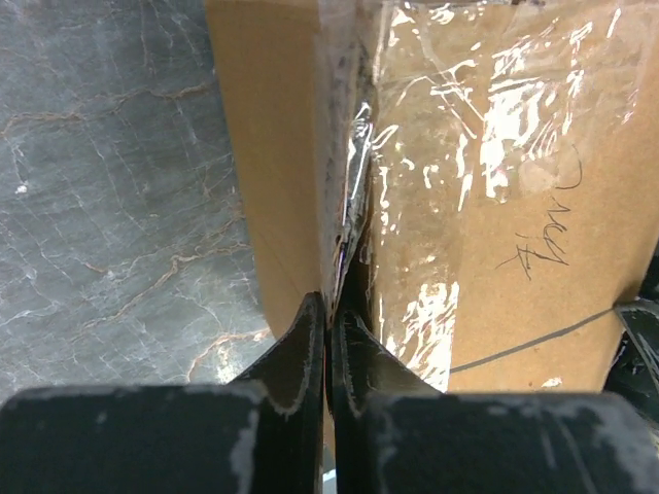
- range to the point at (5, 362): 229 mm
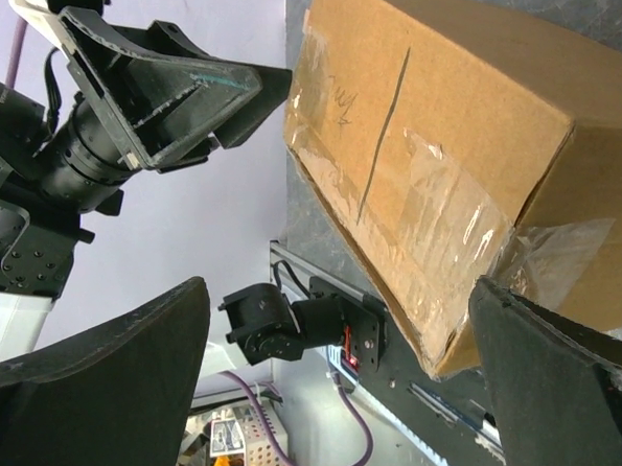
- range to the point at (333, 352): 632 mm
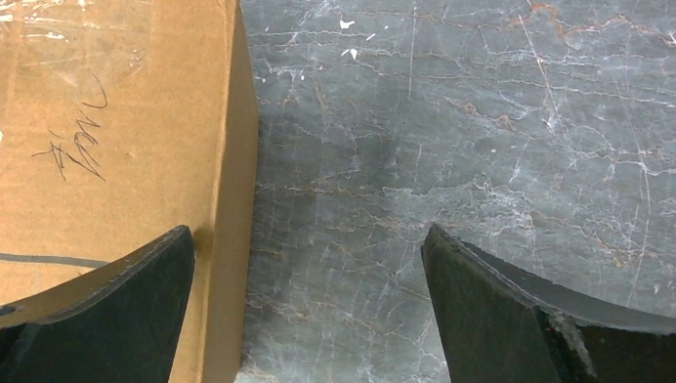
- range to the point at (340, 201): 301 mm
